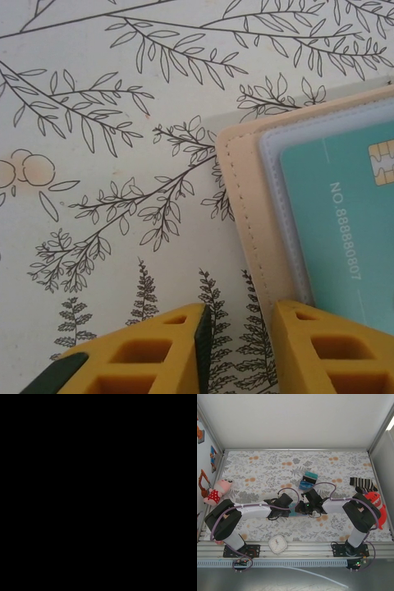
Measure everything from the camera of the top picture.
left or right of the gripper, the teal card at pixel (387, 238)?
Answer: Right.
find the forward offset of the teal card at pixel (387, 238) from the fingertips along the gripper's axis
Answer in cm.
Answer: 0.8 centimeters.
